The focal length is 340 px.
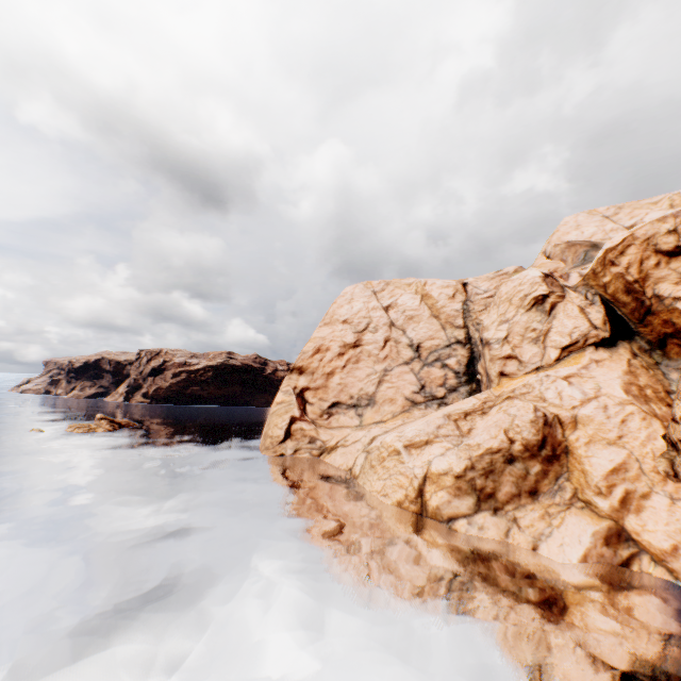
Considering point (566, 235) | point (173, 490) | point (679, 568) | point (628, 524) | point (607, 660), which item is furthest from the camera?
point (566, 235)

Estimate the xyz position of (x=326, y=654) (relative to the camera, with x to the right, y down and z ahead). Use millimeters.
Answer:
(-495, 10829, 11727)

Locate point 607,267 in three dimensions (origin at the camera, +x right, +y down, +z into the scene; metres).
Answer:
(25.51, -6.98, 32.59)

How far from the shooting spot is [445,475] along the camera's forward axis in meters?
24.6

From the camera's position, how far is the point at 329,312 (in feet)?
197

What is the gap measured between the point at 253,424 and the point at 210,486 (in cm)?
3702

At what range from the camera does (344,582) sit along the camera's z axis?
1592 centimetres

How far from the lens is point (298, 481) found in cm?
3081

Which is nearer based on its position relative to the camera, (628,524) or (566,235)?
(628,524)

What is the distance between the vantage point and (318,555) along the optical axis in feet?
59.6

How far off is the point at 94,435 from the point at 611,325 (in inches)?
2477

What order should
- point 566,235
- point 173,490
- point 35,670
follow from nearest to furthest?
point 35,670, point 173,490, point 566,235

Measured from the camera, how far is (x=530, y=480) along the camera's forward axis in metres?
23.3

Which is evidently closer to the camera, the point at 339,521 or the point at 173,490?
the point at 339,521

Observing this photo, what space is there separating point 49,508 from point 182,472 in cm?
1032

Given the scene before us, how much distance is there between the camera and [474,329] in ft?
157

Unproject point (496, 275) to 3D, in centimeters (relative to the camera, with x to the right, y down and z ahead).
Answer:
(2321, -974, 5069)

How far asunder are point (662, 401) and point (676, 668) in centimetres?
2017

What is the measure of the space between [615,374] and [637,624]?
1970 cm

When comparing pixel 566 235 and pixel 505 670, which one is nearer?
pixel 505 670

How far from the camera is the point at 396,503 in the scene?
25.8 meters

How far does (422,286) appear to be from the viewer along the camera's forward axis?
5578cm

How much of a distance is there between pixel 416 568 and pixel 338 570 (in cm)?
401
